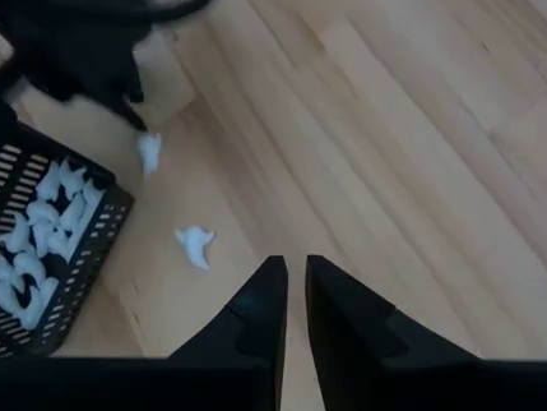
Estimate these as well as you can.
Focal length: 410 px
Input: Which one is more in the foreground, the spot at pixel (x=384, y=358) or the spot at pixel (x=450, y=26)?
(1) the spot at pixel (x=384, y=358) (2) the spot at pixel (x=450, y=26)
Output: 1
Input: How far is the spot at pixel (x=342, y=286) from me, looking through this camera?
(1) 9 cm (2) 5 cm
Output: 1
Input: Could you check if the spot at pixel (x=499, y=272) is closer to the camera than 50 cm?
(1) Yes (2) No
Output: 1
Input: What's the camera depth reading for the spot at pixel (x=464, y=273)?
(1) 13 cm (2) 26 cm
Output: 2
